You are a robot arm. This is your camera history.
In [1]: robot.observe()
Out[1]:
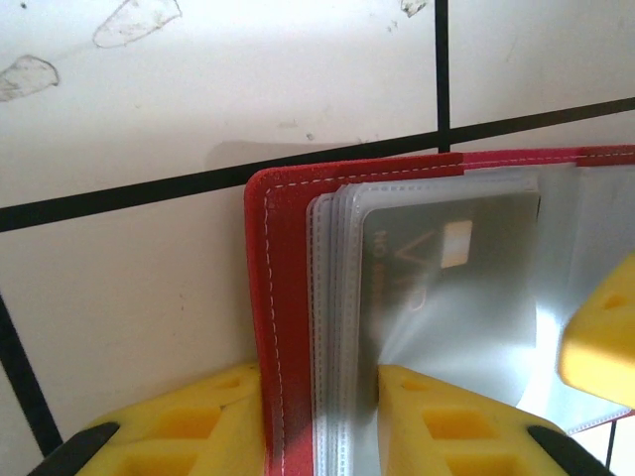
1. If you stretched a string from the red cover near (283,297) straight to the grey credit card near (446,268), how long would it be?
4.1 centimeters
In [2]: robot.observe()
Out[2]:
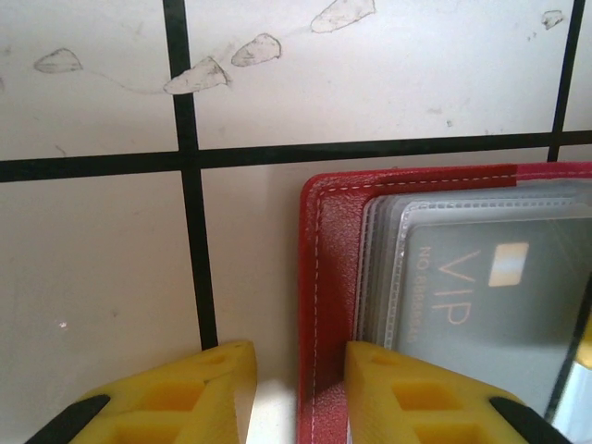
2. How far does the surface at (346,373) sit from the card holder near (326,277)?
2.5 centimeters
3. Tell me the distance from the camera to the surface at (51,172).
6.9 centimeters
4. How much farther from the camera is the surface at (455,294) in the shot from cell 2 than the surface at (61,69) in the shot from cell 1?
2.4 centimeters
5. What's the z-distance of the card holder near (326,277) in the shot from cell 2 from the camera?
8.6 centimeters
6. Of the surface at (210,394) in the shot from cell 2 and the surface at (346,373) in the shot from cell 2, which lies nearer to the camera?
The surface at (210,394) in the shot from cell 2
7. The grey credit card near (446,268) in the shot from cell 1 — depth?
9.4 centimeters
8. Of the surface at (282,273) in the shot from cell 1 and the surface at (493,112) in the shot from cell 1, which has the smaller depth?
The surface at (282,273) in the shot from cell 1
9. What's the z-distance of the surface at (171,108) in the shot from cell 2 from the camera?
7.2 centimeters
